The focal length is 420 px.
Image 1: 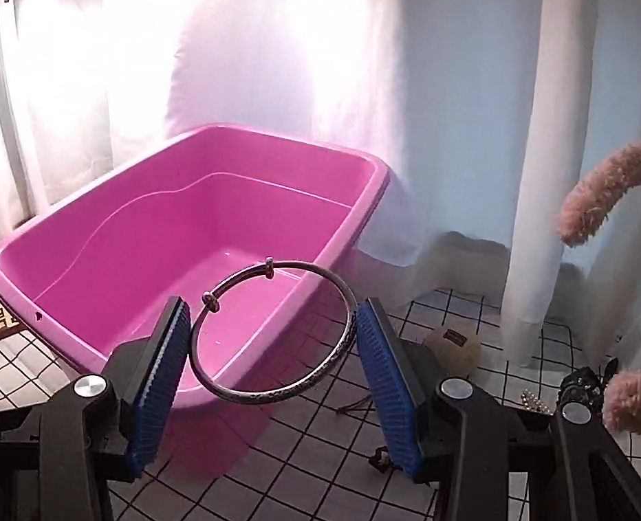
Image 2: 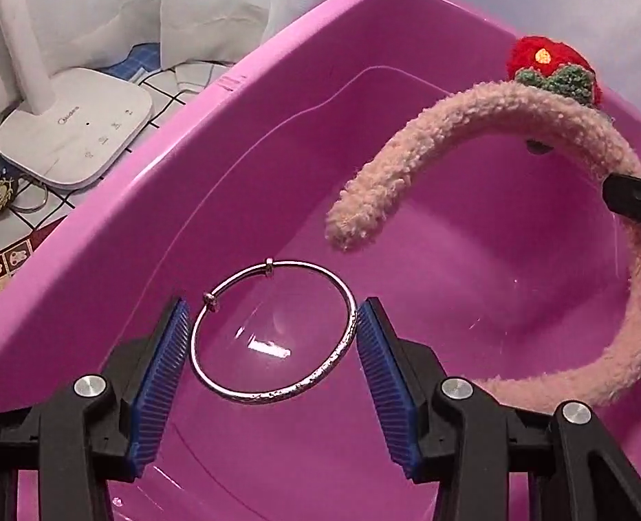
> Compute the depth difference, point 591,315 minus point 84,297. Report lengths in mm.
By about 112 mm.
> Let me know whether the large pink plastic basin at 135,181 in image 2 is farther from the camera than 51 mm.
yep
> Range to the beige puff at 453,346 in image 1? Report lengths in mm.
Its depth is about 432 mm.
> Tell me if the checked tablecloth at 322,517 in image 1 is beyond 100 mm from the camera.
yep
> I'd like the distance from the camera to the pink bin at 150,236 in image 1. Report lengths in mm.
459 mm from the camera.
